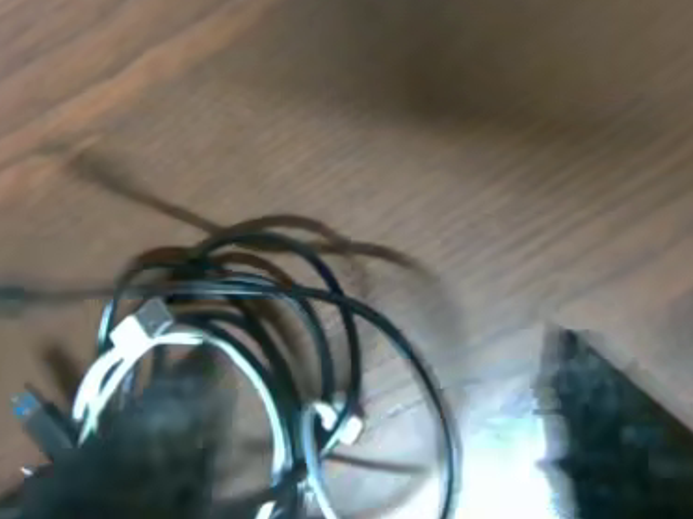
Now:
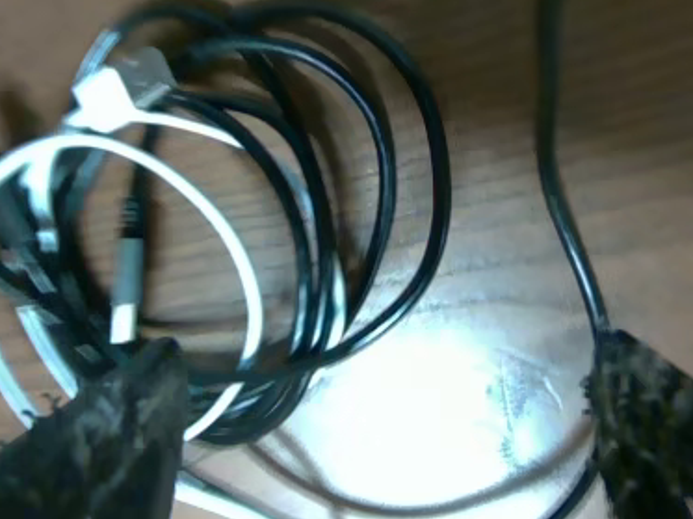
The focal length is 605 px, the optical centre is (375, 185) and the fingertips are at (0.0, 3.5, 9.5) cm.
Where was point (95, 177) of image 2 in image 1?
[131, 387]
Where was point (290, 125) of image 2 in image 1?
[253, 318]
